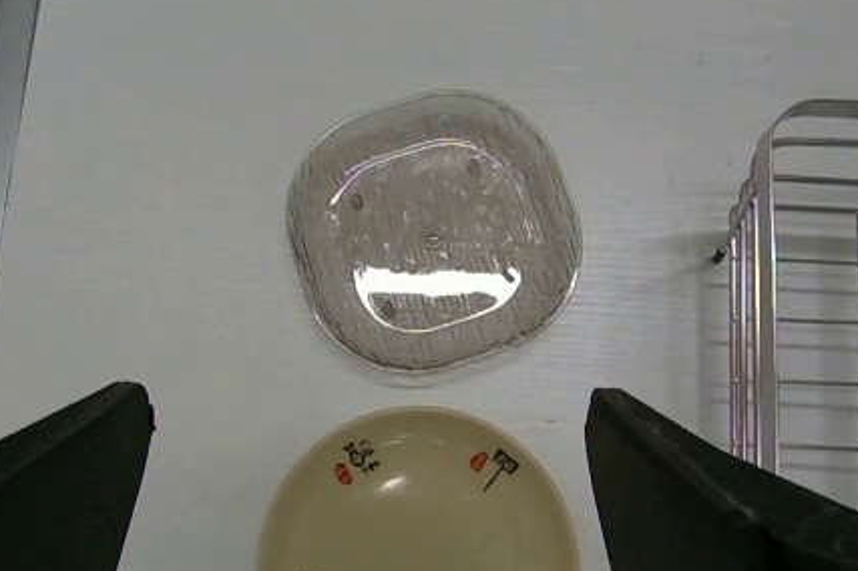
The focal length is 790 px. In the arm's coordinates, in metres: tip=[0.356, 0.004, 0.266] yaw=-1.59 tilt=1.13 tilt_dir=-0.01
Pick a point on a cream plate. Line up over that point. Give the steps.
Cream plate: pixel (416, 569)
Spot straight below the gripper: (392, 471)
Gap right in the image ≈ 0.013 m
Gap up in the image ≈ -0.047 m
Image right, in the arm's axes = (cos(yaw), sin(yaw)) = (cos(-1.59), sin(-1.59)) = (-0.019, -1.000)
Image up, in the arm's axes = (-sin(yaw), cos(yaw)) = (1.000, -0.019)
Move = gap right × image right + gap up × image up = 0.013 × (-0.019, -1.000) + (-0.047) × (1.000, -0.019) = (-0.047, -0.012) m
Goal = tip + move = (0.356, 0.004) + (-0.047, -0.012) = (0.309, -0.008) m
Length of the move = √((-0.047)² + (-0.012)²) = 0.049 m
Lined up already (within 0.02 m)? 0.049 ≥ 0.02, so no
